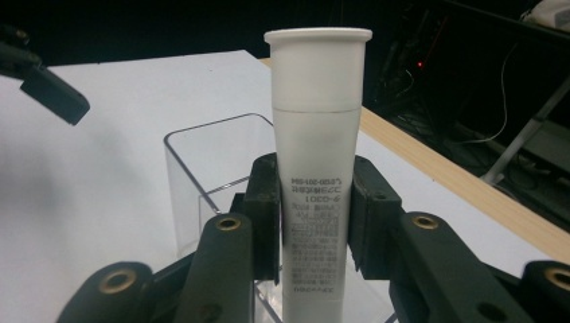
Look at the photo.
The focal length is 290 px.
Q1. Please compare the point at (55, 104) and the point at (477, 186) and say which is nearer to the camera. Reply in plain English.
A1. The closer one is the point at (55, 104).

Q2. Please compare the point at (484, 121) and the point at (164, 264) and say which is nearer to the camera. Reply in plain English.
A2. The closer one is the point at (164, 264).

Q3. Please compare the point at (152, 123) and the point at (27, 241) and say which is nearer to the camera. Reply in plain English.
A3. The closer one is the point at (27, 241).

